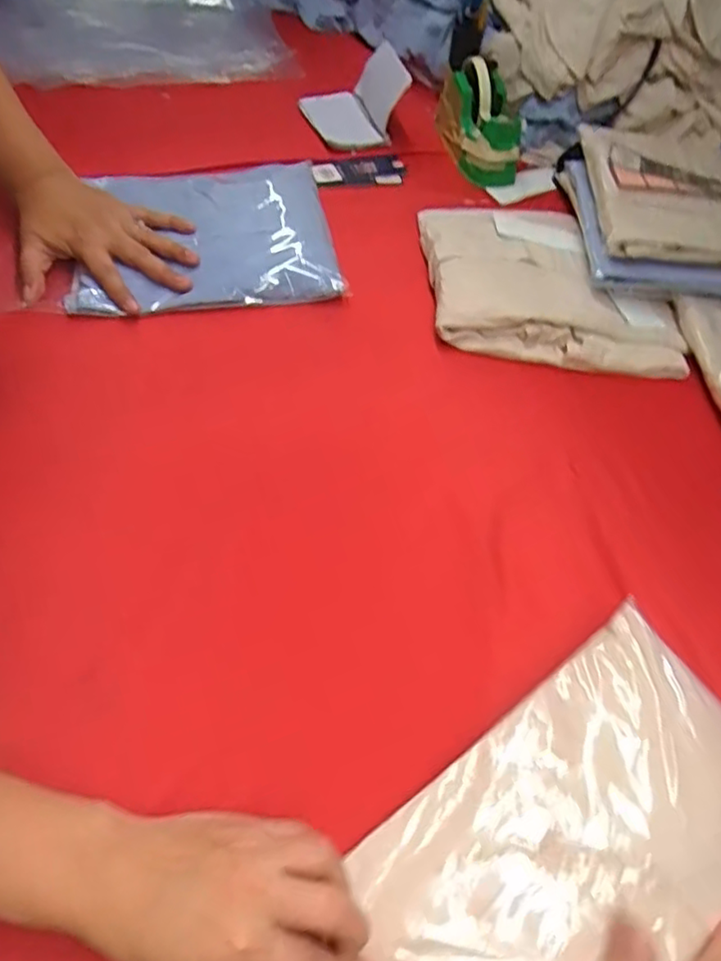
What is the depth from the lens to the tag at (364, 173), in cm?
75.3
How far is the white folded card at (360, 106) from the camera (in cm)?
87.2
